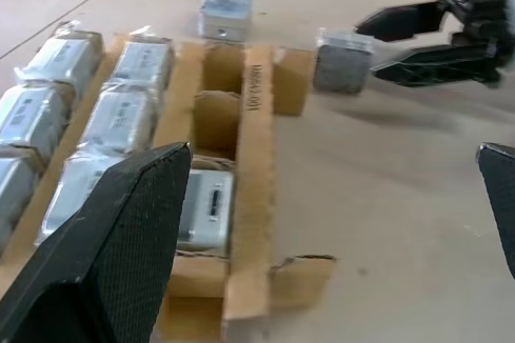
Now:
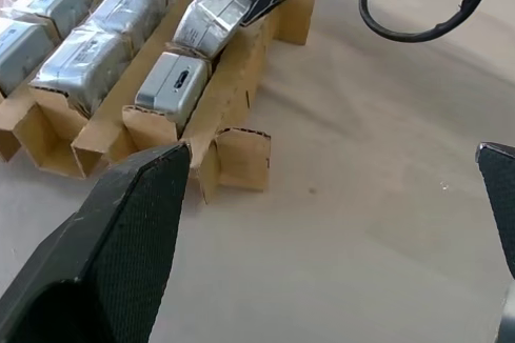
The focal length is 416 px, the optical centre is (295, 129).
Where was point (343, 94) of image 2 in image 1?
[360, 168]
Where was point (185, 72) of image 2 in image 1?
[215, 191]
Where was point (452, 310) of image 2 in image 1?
out of view
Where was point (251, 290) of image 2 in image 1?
out of view
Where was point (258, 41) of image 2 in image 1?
[271, 131]
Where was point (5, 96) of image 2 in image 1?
out of view
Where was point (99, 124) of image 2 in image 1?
hidden
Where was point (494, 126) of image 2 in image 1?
hidden
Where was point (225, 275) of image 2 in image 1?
out of view
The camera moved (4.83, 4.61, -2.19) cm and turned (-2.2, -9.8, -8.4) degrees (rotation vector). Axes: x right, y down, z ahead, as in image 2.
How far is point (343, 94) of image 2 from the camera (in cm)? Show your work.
Same point in image 1: (360, 168)
Lens distortion: small
Without the rotation = (360, 168) rotated by (2.2, 9.8, 8.4) degrees = (429, 168)
Disparity in x = 429 - 343 = 86 px
Pixels from centre = 429 - 295 = 134 px
Depth = (focal length × move right - pixels from centre × move ahead) / disparity = (416 × 4.83 - 134 × (-2.19)) / 86 = (2009.28 - (-293.46)) / 86 = 2302.74 / 86 = 26.8 cm
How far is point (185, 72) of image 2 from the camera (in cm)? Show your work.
Same point in image 1: (215, 191)
Lens distortion: small
Without the rotation = (215, 191) rotated by (2.2, 9.8, 8.4) degrees = (280, 167)
Disparity in x = 280 - 185 = 95 px
Pixels from centre = 280 - 295 = -15 px
Depth = (focal length × move right - pixels from centre × move ahead) / disparity = (416 × 4.83 - (-15) × (-2.19)) / 95 = (2009.28 - 32.85) / 95 = 1976.43 / 95 = 20.8 cm
